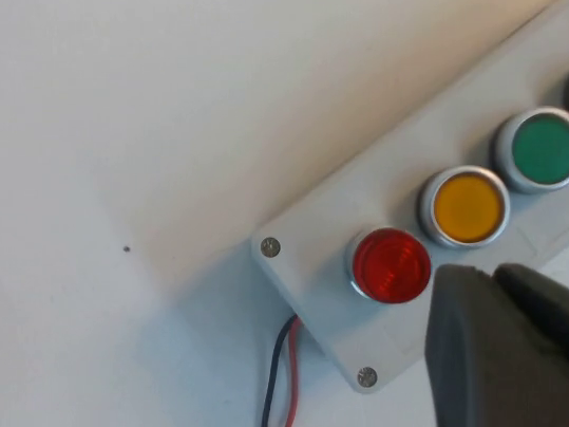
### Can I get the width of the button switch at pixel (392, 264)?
2.9 cm or so.

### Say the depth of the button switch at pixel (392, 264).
About 21.7 cm.

